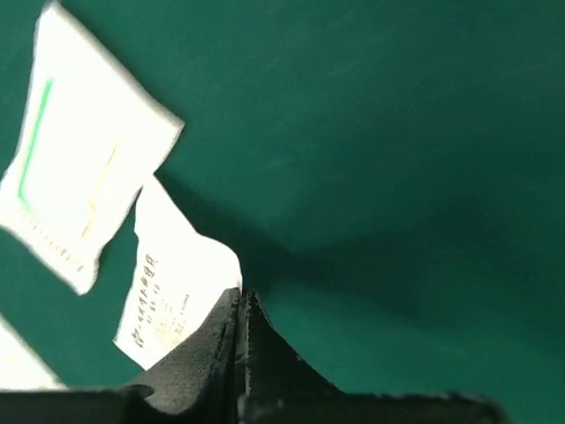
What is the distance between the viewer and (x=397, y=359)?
0.153 m

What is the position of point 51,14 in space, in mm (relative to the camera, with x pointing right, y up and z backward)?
(-74, 63, -143)

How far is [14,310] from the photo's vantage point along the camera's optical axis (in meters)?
0.281

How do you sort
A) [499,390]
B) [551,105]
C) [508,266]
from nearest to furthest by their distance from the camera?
[551,105], [508,266], [499,390]

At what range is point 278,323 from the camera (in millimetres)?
171

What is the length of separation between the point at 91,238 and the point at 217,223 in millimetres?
72

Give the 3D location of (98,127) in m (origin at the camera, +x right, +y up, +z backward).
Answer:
(-0.065, 0.030, -0.158)

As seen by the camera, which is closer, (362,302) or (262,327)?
(262,327)

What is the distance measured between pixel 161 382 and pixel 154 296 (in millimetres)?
123

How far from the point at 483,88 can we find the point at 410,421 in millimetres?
88

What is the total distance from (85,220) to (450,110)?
0.151 metres

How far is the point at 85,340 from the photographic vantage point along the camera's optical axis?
0.255m

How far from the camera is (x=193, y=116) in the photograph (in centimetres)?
14.0

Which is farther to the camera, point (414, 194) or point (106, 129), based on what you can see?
point (106, 129)

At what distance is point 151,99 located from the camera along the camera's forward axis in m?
0.143

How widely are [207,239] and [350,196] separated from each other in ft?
0.183

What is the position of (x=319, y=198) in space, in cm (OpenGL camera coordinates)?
(1.1, 0.4, -13.4)

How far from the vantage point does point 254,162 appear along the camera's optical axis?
138mm

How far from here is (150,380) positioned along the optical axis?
3.01 inches

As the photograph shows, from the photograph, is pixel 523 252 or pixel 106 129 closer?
pixel 523 252

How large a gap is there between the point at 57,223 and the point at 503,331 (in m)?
0.182

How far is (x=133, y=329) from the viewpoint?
0.711 feet

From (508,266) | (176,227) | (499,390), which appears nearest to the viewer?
(508,266)
